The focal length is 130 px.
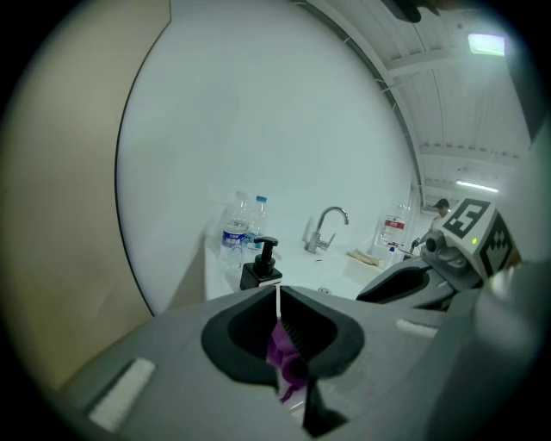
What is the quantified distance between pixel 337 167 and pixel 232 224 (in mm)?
690

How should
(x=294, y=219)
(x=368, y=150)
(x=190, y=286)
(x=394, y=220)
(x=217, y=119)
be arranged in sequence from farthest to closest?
(x=394, y=220)
(x=368, y=150)
(x=294, y=219)
(x=190, y=286)
(x=217, y=119)

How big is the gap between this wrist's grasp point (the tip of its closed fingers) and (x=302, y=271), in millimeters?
442

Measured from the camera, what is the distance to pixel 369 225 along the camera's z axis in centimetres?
109.1

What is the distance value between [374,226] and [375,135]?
899mm

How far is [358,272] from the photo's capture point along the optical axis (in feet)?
2.25

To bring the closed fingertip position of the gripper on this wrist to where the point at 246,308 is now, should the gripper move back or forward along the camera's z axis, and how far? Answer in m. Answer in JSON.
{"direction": "back", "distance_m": 0.042}

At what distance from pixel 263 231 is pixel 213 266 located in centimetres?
18.0

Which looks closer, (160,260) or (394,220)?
(160,260)

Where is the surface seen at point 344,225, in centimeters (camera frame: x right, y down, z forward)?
(48.2, 3.3, 85.4)

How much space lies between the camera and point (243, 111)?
414mm

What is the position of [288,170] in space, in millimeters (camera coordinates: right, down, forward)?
(56, -229, 565)

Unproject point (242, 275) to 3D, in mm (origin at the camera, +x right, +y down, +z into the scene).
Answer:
(-78, 125, 280)

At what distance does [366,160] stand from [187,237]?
4.144 feet

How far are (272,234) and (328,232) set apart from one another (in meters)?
0.39

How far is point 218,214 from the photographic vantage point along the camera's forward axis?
46.4cm

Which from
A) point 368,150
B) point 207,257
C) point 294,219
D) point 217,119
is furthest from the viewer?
point 368,150

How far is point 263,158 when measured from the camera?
500mm

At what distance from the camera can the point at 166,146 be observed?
0.33m

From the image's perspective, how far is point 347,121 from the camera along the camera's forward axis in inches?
27.11

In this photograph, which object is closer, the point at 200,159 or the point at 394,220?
the point at 200,159

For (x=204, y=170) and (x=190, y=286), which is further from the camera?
(x=190, y=286)

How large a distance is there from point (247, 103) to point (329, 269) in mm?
868

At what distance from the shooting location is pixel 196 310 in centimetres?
6.1

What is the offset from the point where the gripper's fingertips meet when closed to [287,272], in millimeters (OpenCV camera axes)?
(31, 136, 343)

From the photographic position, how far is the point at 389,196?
1.29 metres

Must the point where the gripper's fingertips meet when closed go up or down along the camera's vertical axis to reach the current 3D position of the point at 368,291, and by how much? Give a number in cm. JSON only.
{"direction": "down", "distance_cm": 3.9}
